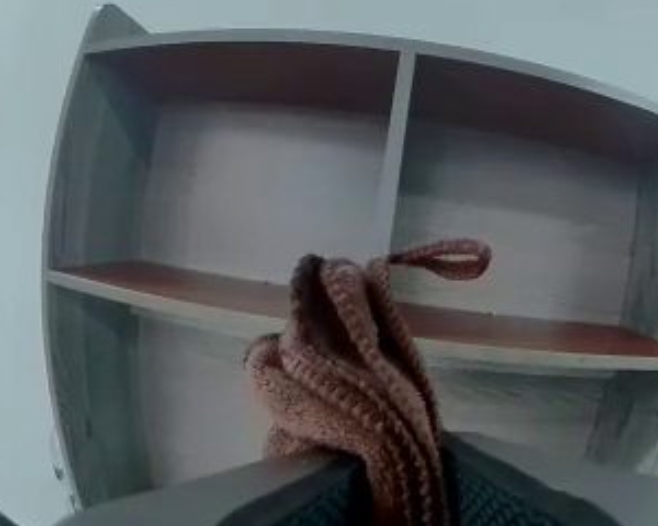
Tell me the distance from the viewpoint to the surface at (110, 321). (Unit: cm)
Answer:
Approximately 37.6 centimeters
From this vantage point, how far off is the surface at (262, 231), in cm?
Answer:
Approximately 37.3 centimeters
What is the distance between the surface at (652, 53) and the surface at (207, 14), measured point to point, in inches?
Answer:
Approximately 24.3 inches
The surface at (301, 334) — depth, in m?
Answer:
Approximately 0.097 meters
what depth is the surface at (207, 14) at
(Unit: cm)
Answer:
Approximately 39.1 centimeters
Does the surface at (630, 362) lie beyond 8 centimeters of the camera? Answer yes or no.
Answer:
Yes
